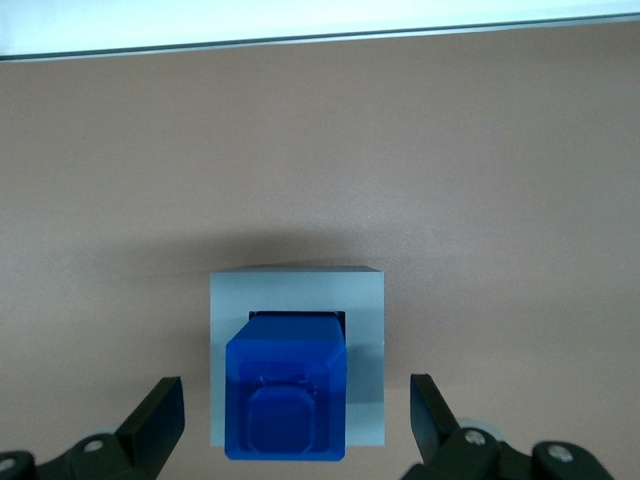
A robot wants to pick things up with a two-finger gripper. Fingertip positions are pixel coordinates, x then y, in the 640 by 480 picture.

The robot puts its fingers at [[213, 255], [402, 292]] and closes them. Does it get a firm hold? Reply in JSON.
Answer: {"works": false, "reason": "misses"}

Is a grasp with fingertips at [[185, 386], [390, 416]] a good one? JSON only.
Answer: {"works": true}

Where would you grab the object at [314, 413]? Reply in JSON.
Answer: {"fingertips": [[183, 364], [398, 358]]}

